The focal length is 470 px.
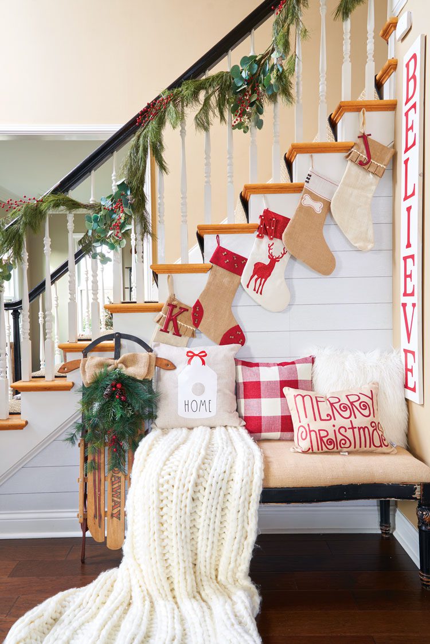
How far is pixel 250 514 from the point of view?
1588 millimetres

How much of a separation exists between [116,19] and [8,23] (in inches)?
31.1

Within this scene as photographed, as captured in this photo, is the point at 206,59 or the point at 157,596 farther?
the point at 206,59

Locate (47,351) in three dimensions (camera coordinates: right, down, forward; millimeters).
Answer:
(-786, 139, 2232)

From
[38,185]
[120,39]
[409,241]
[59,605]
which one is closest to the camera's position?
[59,605]

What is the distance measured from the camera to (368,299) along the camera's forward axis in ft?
7.10

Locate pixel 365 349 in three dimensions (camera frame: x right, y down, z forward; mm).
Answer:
(690, 125, 2176)

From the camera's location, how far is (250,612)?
4.82 ft

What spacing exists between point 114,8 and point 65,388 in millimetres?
2941

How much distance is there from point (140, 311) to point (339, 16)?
161 cm

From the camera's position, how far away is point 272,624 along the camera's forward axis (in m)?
1.56

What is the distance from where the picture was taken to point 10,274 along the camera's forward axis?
2.25 m

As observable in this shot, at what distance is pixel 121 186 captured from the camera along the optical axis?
2.16m

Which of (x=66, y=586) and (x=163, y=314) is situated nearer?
(x=66, y=586)

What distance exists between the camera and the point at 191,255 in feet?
10.0

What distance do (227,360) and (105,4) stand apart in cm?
302

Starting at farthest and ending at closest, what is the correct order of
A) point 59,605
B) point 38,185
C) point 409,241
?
point 38,185
point 409,241
point 59,605

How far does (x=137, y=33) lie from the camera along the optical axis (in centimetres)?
352

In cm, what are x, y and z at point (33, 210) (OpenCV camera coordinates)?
(-83, -51, 216)

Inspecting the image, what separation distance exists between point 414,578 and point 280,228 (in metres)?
1.51

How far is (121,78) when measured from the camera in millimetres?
3555

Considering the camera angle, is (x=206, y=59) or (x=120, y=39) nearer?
(x=206, y=59)

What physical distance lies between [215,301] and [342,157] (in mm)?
857
